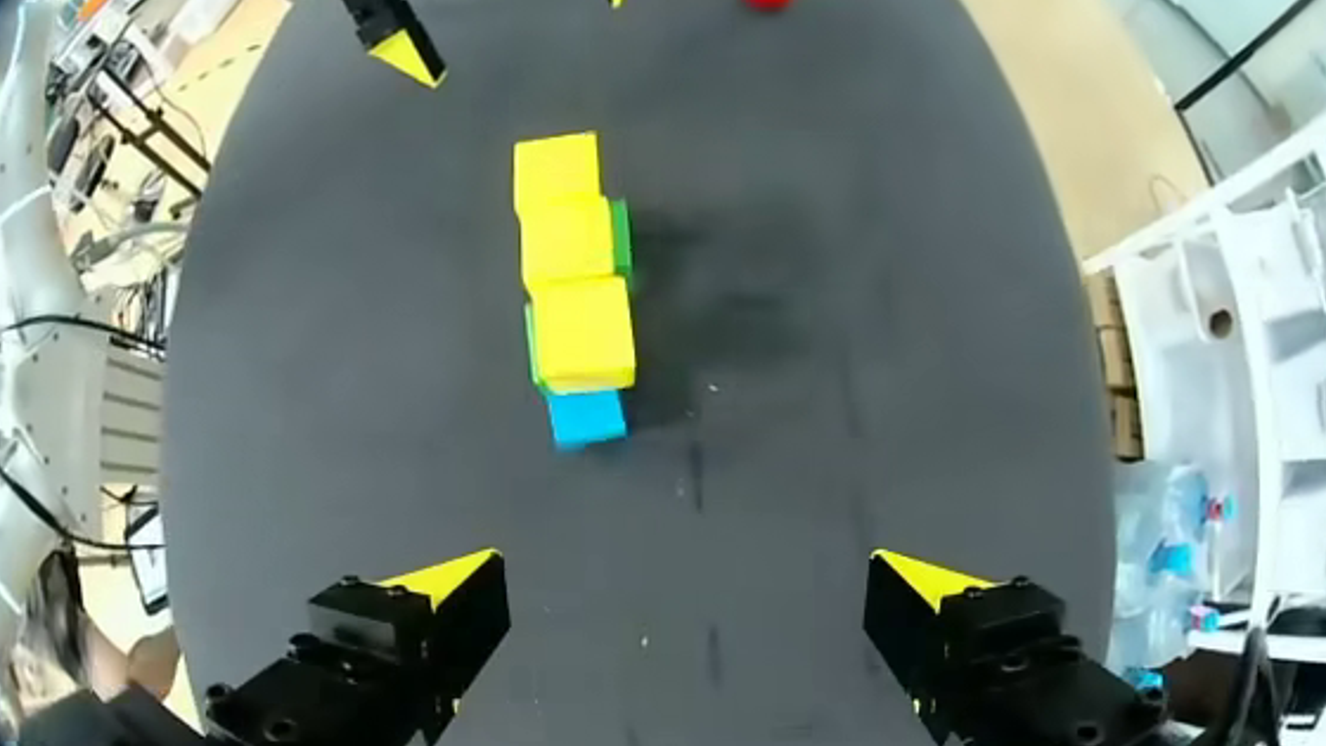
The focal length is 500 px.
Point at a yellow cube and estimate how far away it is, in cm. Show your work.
Pixel: (581, 318)
Endpoints: (535, 341), (630, 330)
Apparent size = sqrt((630 - 535)^2 + (341 - 330)^2) = 96 px
Real size ≈ 3.0 cm
Distance from the camera = focal length * real size / apparent size = 500 * 3.0 / 96 = 15.6 cm
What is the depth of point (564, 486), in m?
0.23
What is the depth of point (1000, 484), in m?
0.25
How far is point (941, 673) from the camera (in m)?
0.07
